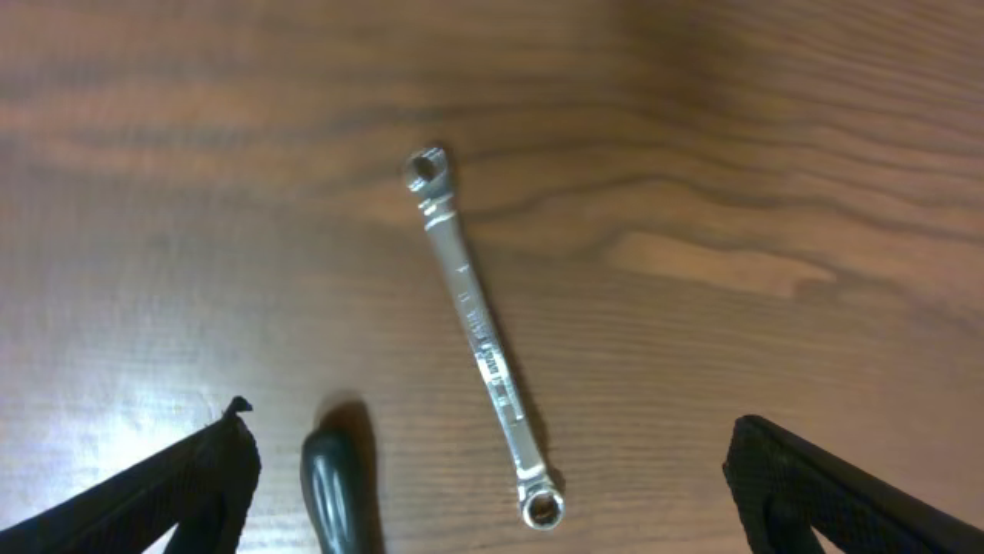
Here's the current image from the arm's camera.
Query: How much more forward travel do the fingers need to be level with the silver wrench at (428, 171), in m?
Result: Along the gripper's pointing direction, the silver wrench at (428, 171) lies ahead of the fingertips by 0.127 m.
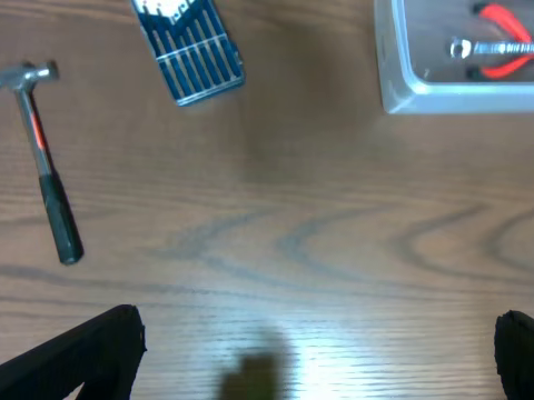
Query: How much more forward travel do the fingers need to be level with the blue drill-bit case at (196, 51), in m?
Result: Along the gripper's pointing direction, the blue drill-bit case at (196, 51) lies ahead of the fingertips by 0.294 m.
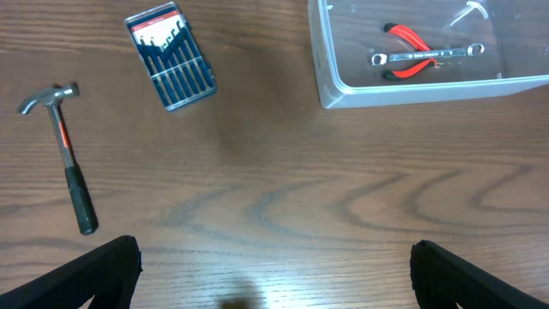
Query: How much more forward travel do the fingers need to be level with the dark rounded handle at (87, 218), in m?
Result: Along the gripper's pointing direction, the dark rounded handle at (87, 218) lies ahead of the fingertips by 0.183 m.
